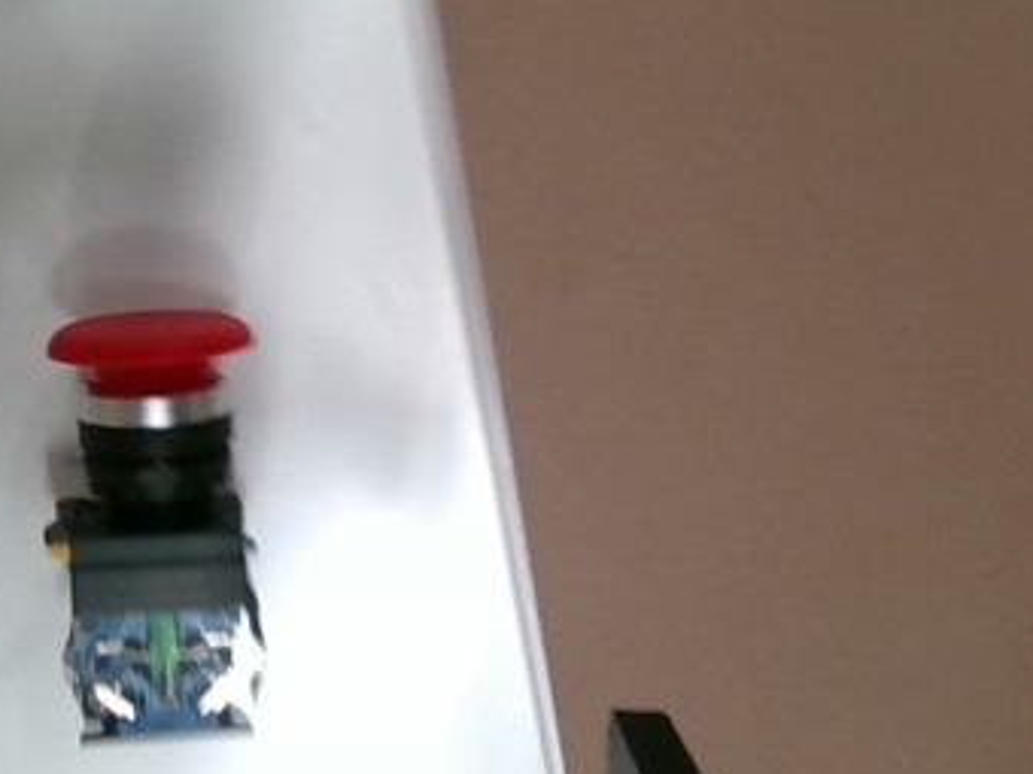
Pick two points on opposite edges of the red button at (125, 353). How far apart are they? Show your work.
Real size ≈ 3.4 cm
Opposite edges: (50, 353), (226, 353)
Apparent size = 226 - 50 = 176 px
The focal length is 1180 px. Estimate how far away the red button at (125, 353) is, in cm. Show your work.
Distance = focal length × real size / apparent size = 1180 × 3.4 / 176 = 22.8 cm
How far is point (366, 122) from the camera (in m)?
0.248
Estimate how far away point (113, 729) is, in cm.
21.8
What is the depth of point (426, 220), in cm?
25.0
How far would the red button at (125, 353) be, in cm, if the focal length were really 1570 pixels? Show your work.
Distance = focal length × real size / apparent size = 1570 × 3.4 / 176 = 30.3 cm
